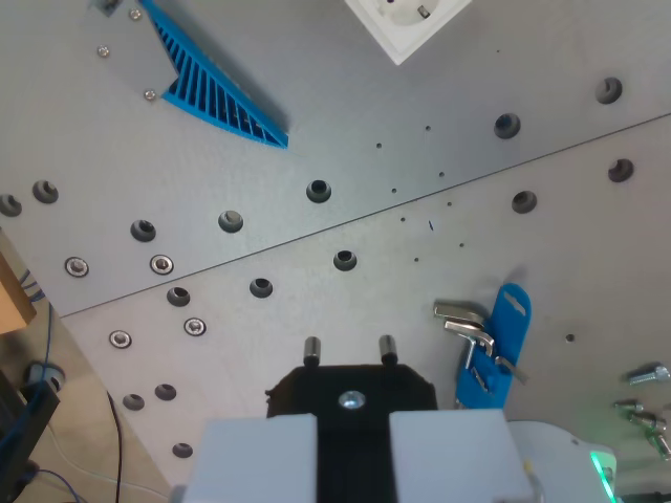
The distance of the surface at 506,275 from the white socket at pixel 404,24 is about 21.8 centimetres.
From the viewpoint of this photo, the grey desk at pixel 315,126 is 44.3 centimetres away.
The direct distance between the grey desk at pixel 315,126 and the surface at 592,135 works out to 19.6 centimetres.
